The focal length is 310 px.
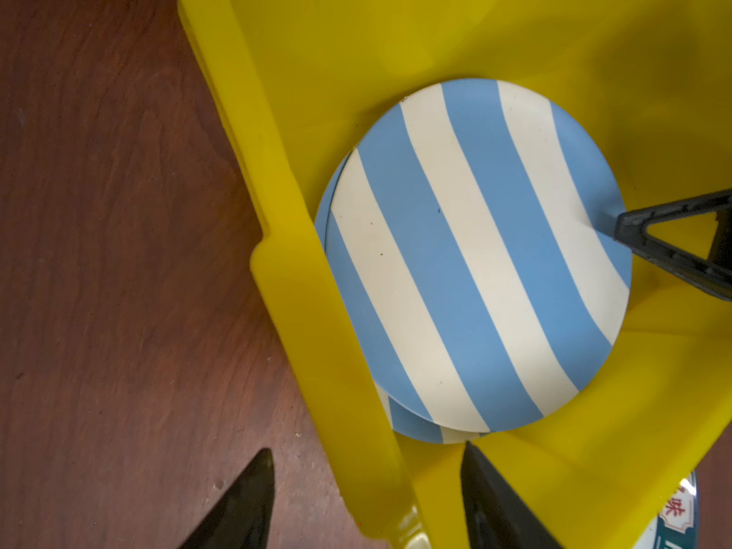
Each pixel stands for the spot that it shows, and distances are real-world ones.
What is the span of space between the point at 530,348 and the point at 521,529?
15.2 centimetres

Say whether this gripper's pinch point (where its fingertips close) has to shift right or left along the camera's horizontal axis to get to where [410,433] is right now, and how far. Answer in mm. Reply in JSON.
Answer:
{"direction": "right", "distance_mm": 26}

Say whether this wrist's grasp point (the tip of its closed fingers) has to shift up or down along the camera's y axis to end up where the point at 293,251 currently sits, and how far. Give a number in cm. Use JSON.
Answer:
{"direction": "up", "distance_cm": 6.0}

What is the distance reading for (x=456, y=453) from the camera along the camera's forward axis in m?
0.20

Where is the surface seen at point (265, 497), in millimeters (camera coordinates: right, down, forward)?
(-27, 56, 82)

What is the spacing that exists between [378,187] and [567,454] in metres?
0.18

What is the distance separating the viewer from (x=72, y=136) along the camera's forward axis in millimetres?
151

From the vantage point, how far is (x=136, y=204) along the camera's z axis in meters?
0.16

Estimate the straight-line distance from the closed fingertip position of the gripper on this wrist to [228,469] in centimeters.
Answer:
10.9

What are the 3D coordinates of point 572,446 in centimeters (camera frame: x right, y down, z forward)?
(11.8, 9.2, 17.1)

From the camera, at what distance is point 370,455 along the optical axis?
0.293 ft

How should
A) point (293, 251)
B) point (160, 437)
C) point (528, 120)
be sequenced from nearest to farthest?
point (293, 251) < point (160, 437) < point (528, 120)

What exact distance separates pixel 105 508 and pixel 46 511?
2.2 centimetres

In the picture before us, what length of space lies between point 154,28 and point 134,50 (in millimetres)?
16

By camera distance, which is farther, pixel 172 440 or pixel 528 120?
pixel 528 120

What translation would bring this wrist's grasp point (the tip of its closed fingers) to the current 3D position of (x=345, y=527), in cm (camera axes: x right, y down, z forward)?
(-1.3, 8.8, 8.8)

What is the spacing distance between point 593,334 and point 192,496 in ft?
0.83

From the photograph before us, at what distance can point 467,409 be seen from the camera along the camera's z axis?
0.617 feet

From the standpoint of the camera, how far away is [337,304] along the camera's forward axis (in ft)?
0.29

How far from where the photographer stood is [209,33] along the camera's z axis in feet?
0.28

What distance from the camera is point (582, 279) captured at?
20.1cm

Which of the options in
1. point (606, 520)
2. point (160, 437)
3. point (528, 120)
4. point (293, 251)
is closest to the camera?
point (293, 251)

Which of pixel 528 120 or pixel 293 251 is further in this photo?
pixel 528 120

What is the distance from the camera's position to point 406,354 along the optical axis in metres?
0.18

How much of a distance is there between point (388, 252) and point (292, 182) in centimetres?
10.0

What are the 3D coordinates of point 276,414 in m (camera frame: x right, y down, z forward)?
(-0.050, 0.074, 0.172)

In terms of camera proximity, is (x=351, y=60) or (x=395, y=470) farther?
(x=351, y=60)
